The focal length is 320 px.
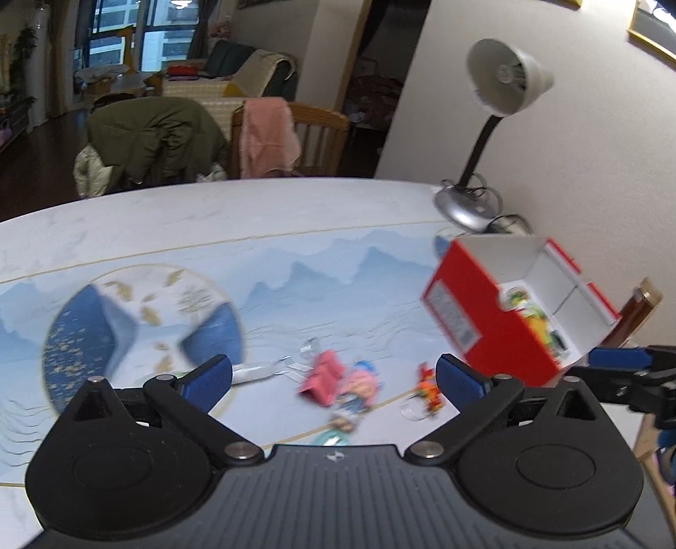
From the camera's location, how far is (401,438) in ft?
0.939

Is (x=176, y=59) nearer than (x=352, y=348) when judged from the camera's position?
No

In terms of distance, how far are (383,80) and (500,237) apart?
4202 millimetres

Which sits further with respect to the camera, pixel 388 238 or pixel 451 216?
pixel 451 216

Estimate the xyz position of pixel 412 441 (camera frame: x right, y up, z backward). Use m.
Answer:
(0.078, -0.162, -0.285)

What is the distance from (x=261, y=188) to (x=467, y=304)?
0.418 metres

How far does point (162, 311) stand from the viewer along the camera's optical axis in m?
0.328

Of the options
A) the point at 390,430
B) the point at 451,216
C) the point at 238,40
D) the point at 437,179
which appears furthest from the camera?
the point at 238,40

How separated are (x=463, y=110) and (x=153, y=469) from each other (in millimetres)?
1109

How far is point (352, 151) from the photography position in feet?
9.882

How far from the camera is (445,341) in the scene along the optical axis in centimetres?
39.8

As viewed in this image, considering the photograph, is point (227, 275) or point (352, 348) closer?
point (352, 348)

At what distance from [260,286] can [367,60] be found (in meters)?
5.179

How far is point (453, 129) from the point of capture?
3.029 ft

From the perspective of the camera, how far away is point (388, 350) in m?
0.367

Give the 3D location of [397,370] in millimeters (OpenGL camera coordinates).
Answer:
(71, -102, -348)

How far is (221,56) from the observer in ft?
9.002

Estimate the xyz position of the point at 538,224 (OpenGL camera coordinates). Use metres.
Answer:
(0.564, 0.158, -0.740)

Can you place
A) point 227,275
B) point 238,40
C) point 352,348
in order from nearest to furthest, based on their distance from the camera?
point 352,348 < point 227,275 < point 238,40

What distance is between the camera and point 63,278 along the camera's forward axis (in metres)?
0.311

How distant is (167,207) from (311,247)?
10.06 inches

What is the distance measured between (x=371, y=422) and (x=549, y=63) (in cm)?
95.2

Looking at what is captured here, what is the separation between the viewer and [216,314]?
34.6 cm
